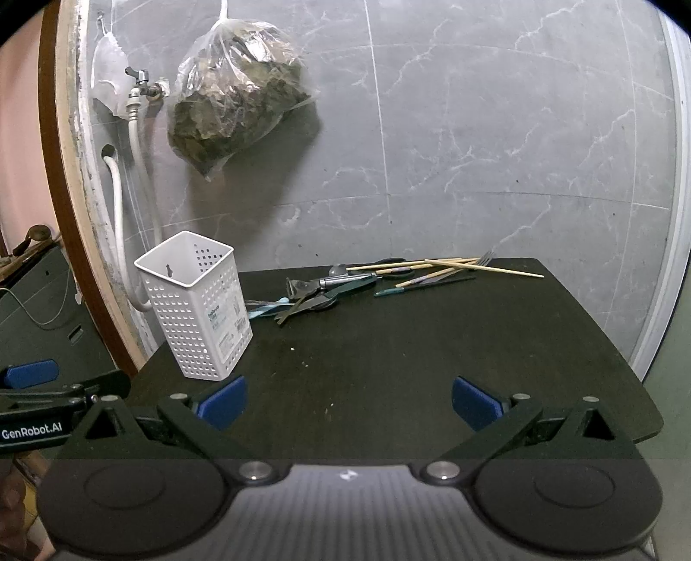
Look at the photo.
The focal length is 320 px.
### I want to know how far the point at (x=586, y=455) is from the camera.
[1] 22 millimetres [2] 48 millimetres [3] 5 millimetres [4] 10 millimetres
[2] 48 millimetres

### What's the camera depth reading for the point at (x=83, y=263)?
[1] 225 millimetres [2] 563 millimetres [3] 142 millimetres [4] 356 millimetres
[2] 563 millimetres

### From the camera, how far is the white basket @ (x=194, y=307)?
[1] 176 millimetres [2] 318 millimetres
[2] 318 millimetres

